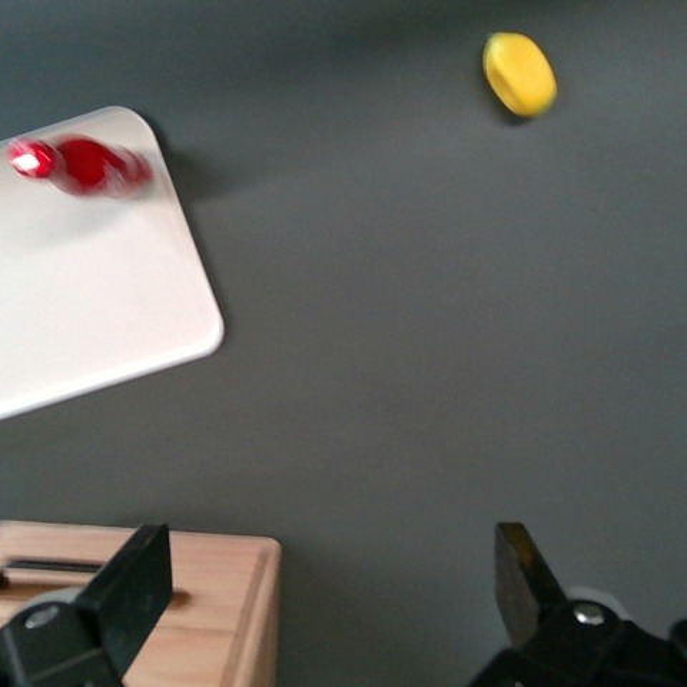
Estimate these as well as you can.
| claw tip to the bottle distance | 429 mm |
